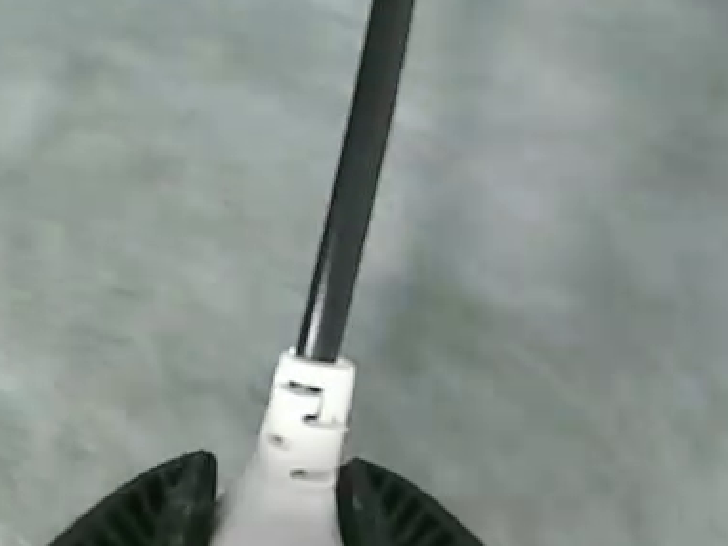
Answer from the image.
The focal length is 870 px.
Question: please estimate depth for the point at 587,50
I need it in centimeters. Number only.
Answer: 16.2

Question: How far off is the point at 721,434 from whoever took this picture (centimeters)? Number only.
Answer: 19.2

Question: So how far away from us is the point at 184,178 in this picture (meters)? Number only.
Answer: 0.146

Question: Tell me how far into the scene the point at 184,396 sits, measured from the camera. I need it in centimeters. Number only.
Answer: 15.5

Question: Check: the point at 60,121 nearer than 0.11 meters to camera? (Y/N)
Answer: N

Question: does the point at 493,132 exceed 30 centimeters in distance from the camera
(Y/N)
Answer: N

